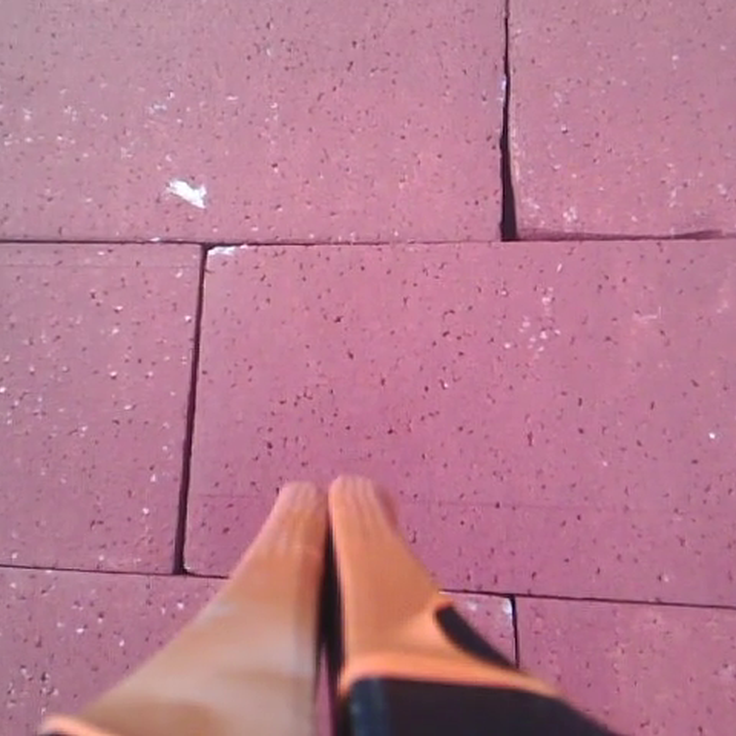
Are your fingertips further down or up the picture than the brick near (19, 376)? In the picture, the fingertips appear further down.
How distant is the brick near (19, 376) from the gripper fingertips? 20.4 centimeters, roughly.
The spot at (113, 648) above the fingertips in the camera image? No.
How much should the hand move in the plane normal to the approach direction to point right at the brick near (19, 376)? Move 11.6 centimeters to the left and 4.2 centimeters down.
